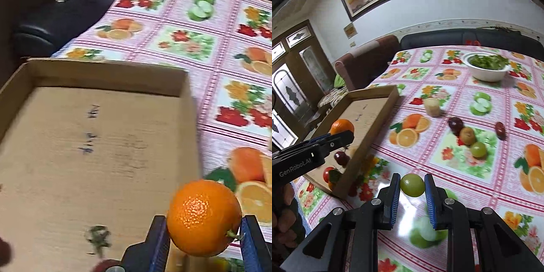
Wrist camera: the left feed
> Which is the more distant of the spot at column 44, row 34 and the spot at column 205, row 62?
Probably the spot at column 44, row 34.
> Which is the more distant of the orange seen at column 205, row 217 and the spot at column 6, row 222?
Probably the spot at column 6, row 222.
> Which is the more distant of the spot at column 2, row 160 and the spot at column 37, row 222?
Probably the spot at column 2, row 160.
> What distance is the spot at column 29, row 112 from the camera at?
289 mm from the camera.
> What's the distance to the spot at column 268, row 116 from the camera position?
Looks like 285 mm.
